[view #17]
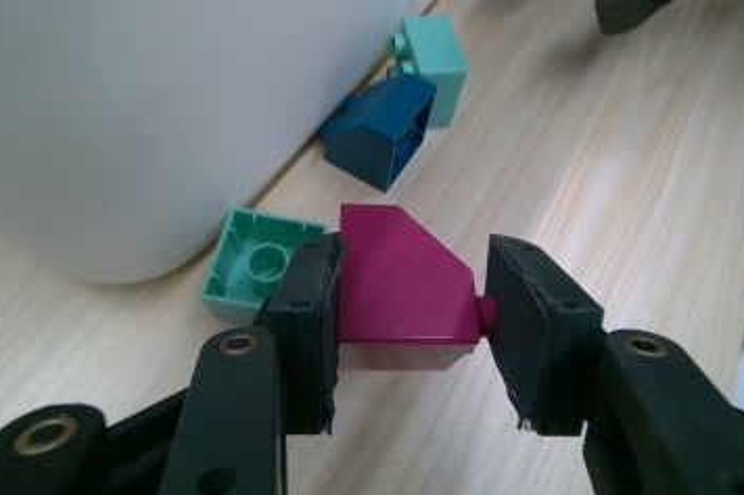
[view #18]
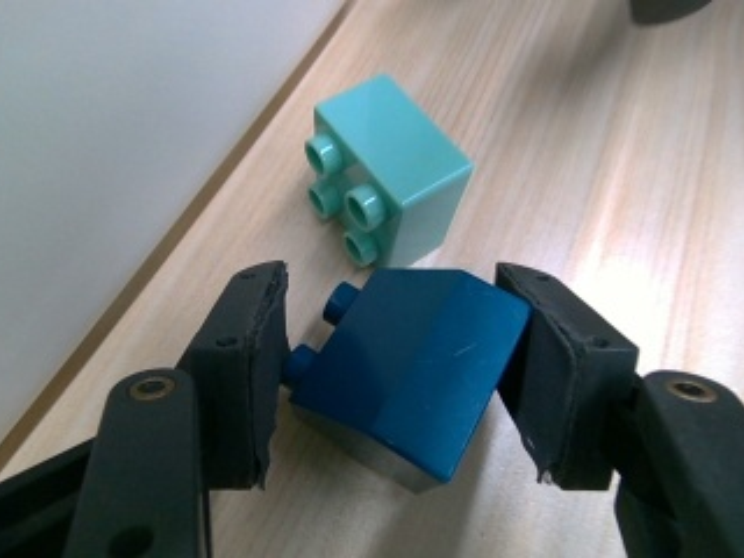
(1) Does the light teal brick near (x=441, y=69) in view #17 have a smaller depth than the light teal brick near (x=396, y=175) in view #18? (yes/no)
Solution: no
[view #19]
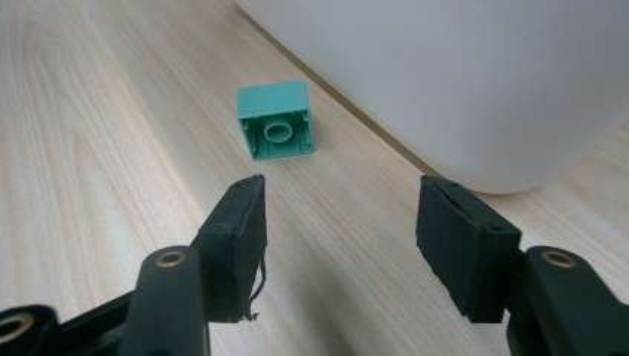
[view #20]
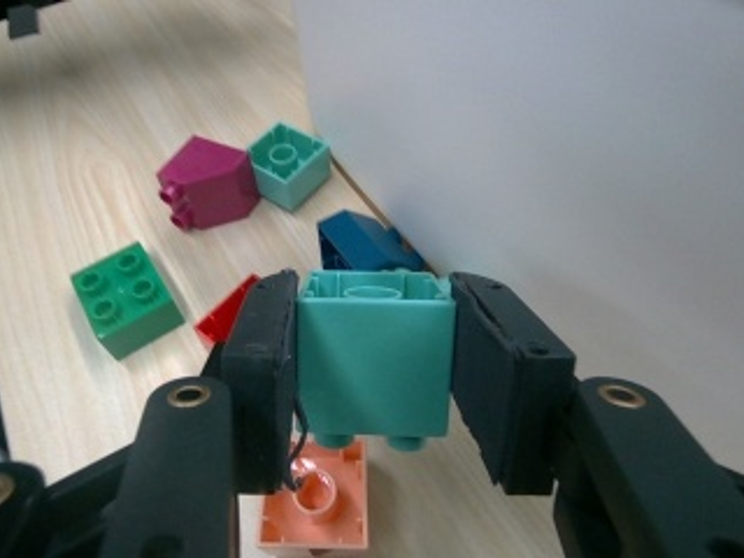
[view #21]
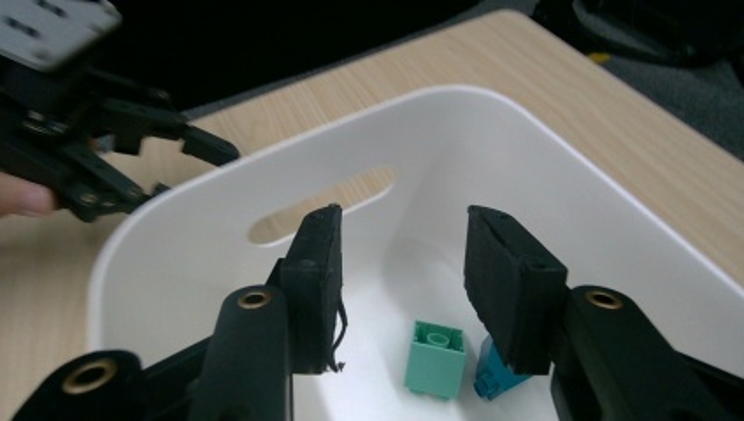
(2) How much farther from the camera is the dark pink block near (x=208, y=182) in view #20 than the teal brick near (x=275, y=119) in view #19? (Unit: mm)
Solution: 73
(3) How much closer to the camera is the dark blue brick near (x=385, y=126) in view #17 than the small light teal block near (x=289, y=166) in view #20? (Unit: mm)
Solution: 83
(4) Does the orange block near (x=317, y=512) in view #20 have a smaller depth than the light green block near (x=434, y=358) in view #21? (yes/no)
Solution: yes
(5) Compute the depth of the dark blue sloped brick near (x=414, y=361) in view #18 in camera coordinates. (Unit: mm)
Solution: 70
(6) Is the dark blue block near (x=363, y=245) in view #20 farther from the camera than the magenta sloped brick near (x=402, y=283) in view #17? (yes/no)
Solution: yes
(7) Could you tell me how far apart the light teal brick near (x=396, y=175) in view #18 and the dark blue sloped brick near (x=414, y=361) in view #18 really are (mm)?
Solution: 44
